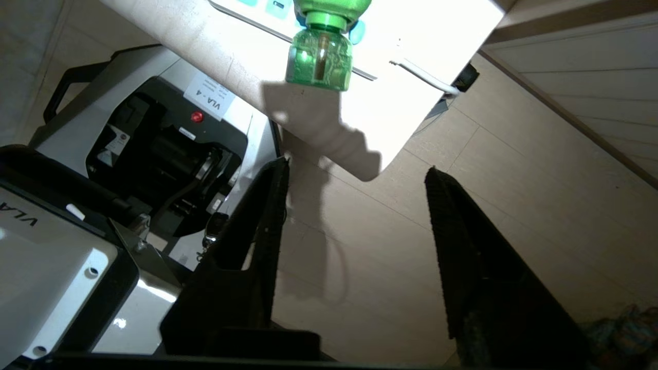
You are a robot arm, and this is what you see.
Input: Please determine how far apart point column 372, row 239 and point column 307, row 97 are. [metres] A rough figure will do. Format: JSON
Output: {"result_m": 1.0}
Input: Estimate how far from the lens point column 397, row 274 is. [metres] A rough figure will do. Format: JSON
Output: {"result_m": 1.2}
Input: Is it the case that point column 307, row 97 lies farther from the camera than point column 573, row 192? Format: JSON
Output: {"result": false}
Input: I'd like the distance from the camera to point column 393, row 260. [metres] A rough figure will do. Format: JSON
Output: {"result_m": 1.2}
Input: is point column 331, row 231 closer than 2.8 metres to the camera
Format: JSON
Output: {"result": true}
